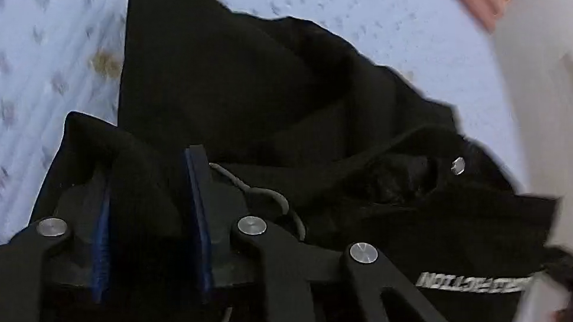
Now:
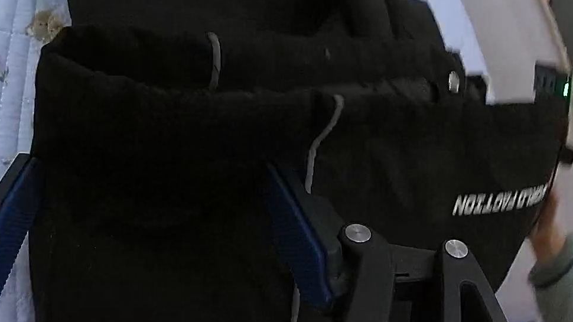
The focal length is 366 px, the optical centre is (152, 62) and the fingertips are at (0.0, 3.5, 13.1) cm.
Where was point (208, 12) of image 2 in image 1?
[233, 78]
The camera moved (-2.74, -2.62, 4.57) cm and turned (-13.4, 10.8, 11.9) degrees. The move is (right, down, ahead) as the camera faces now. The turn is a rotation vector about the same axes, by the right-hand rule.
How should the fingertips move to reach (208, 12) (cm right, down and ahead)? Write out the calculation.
In image 1: (233, 78)
Lens distortion: small
Without the rotation = (233, 78) rotated by (13.4, -10.8, -11.9) degrees = (156, -17)
Parallax in x = 156 - 208 = -52 px
Pixels from centre = 156 - 152 = 4 px
Depth = (focal length * move right - pixels from centre * move ahead) / parallax = (366 * (-2.74) - 4 * 4.57) / (-52) = (-1002.84 - 18.28) / (-52) = -1021.12 / (-52) = 19.6 cm
Right of the camera = (x - centre x) * depth / focal length = (208 - 152) * 19.6 / 366 = 3.0 cm
Down from the camera = (y - centre y) * depth / focal length = (12 - 62) * 19.6 / 366 = -2.7 cm
From the fingertips = (right, down, depth) - fingertips = (3.0, -2.7, 19.6) - (0.0, 3.5, 13.1) = (3.0, -6.2, 6.5) cm
Between the fingers? no
